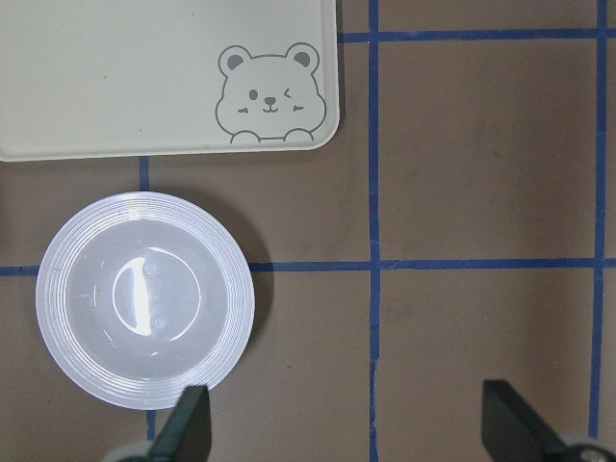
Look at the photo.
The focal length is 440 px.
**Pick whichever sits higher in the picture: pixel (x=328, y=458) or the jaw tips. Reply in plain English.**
In the picture, the jaw tips appear higher than pixel (x=328, y=458).

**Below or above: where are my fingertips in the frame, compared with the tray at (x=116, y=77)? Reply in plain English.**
In the frame, the fingertips are below the tray at (x=116, y=77).

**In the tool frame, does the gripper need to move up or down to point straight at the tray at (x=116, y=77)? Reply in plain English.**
In the tool frame, pointing straight at the tray at (x=116, y=77) requires the gripper to move up.

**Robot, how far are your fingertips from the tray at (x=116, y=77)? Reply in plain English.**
roughly 43.0 centimeters

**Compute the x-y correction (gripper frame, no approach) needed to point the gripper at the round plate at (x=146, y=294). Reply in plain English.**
It's 18.6 centimeters to the left and 3.8 centimeters down in the gripper's frame.

